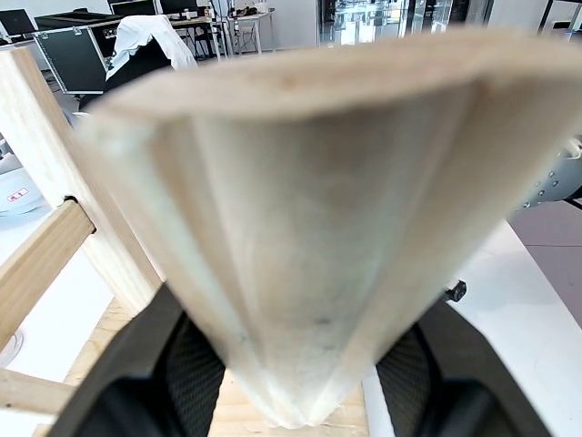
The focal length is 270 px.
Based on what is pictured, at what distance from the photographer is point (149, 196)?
43mm

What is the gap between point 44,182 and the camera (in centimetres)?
17.5

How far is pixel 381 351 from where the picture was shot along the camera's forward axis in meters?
0.068

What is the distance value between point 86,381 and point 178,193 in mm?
39

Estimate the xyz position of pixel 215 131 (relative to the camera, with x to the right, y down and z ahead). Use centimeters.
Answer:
(-1.1, -1.4, 3.7)

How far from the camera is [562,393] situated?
0.208 meters

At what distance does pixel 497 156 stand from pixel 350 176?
2.1cm

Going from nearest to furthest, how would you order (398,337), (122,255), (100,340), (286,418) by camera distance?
(398,337) → (286,418) → (122,255) → (100,340)

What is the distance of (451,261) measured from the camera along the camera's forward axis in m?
0.053

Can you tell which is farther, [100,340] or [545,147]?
[100,340]

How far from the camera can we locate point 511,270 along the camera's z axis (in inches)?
11.84

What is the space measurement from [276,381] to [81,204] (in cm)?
17.9

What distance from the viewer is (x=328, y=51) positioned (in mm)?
39

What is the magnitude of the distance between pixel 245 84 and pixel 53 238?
0.177 meters

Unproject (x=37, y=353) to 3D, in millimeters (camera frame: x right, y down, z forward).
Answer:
(-235, 104, 247)

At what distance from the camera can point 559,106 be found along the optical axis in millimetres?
36

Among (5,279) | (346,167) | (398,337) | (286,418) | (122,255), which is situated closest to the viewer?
(346,167)

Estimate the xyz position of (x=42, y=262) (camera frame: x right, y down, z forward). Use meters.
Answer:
(-0.136, 0.013, 0.147)

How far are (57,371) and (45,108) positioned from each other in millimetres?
214

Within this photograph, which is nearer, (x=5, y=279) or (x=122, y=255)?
(x=5, y=279)

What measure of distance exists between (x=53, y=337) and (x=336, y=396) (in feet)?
0.984

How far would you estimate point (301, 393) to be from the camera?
8.3 centimetres

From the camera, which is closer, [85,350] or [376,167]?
[376,167]
